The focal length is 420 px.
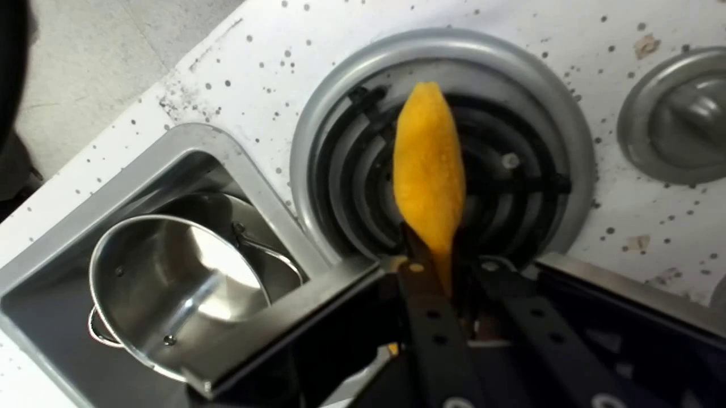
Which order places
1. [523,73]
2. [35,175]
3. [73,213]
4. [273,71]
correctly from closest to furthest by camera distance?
[523,73] → [273,71] → [73,213] → [35,175]

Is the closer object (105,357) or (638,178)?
(638,178)

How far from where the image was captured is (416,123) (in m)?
0.14

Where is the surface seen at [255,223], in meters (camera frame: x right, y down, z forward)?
(-0.068, 0.012, 0.264)

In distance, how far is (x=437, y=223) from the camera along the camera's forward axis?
0.471 feet

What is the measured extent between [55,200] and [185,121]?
11.0 centimetres

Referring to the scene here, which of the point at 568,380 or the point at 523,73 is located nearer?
the point at 568,380

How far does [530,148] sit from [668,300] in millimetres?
81

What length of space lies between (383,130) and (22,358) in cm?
34.5

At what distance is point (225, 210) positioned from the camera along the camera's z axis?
0.28 m

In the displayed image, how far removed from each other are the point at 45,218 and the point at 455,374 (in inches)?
11.17

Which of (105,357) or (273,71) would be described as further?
(105,357)

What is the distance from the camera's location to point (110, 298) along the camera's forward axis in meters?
0.29

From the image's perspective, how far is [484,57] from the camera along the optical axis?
0.17 metres

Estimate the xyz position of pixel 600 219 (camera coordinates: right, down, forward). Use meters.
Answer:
(0.108, 0.007, 0.188)

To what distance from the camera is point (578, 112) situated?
16.8cm

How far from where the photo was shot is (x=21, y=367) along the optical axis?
13.02 inches

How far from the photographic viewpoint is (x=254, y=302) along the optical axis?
310 millimetres

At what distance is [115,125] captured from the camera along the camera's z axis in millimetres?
224

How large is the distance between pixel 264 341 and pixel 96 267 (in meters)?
0.24

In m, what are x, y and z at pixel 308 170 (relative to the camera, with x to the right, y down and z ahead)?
(-0.026, -0.016, 0.201)

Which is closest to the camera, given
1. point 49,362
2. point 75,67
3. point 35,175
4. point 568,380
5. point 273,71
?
point 568,380

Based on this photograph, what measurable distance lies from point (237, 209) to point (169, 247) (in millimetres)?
91
